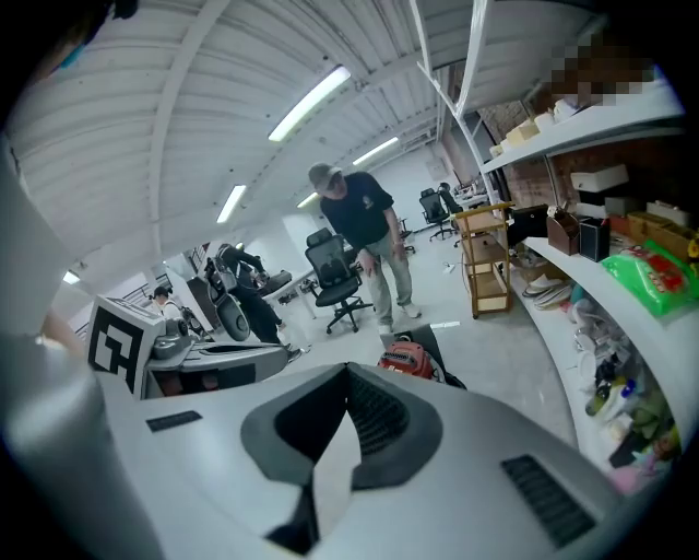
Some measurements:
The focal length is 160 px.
Between point (213, 353) and point (257, 151), the lens is nearest to point (213, 353).
The depth of point (267, 374) is 0.14 meters.
Point (299, 237) sits 4.79 meters from the camera.
Point (269, 176) lies at a distance from point (257, 151) of about 0.62 meters.
A straight line from point (336, 282) to point (213, 353) would be 1.97 meters long.
The estimated depth of point (280, 216) from the camera is 4.53 meters.
Point (267, 374) and point (280, 216) are 5.27 meters apart.
